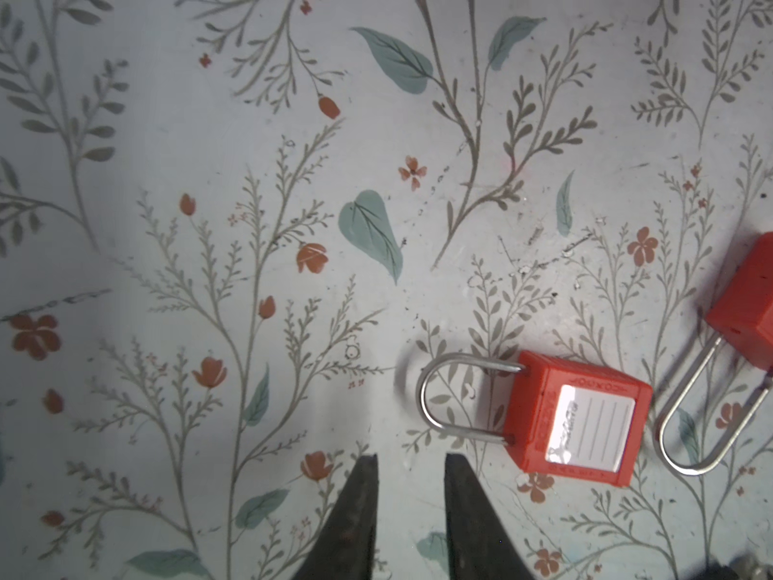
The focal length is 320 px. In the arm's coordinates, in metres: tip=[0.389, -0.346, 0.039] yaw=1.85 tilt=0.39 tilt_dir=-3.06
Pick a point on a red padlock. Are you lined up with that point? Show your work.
Red padlock: pixel (579, 407)
Where the gripper would land: (400, 411)
Offset right in the picture ≈ 0.065 m
Offset up in the picture ≈ 0.006 m
Picture right, in the arm's axes = (cos(yaw), sin(yaw)) = (cos(1.85), sin(1.85)) = (-0.276, 0.961)
Picture up, in the arm's axes = (-sin(yaw), cos(yaw)) = (-0.961, -0.276)
Move = offset right × picture right + offset up × picture up = 0.065 × (-0.276, 0.961) + 0.006 × (-0.961, -0.276) = (-0.024, 0.061) m
Goal = tip + move = (0.389, -0.346) + (-0.024, 0.061) = (0.365, -0.285) m
Length of the move = √((-0.024)² + 0.061²) = 0.066 m
Lined up (within 0.02 m)? 0.066 ≥ 0.02, so no
